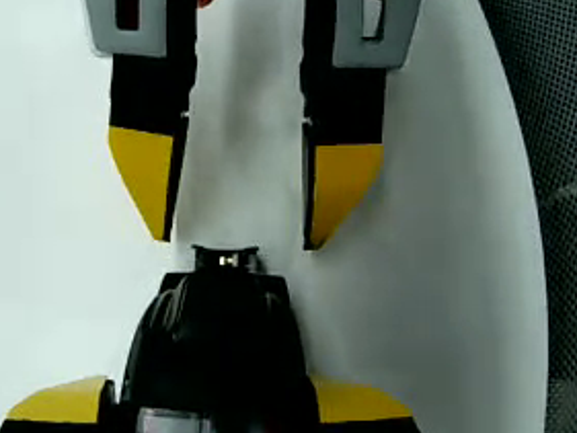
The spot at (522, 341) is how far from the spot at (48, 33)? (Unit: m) 0.283
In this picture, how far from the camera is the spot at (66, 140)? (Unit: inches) 6.9
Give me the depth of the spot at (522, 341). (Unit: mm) 182
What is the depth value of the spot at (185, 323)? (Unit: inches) 3.8
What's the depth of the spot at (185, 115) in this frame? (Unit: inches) 4.9
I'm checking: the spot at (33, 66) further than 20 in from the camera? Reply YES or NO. NO
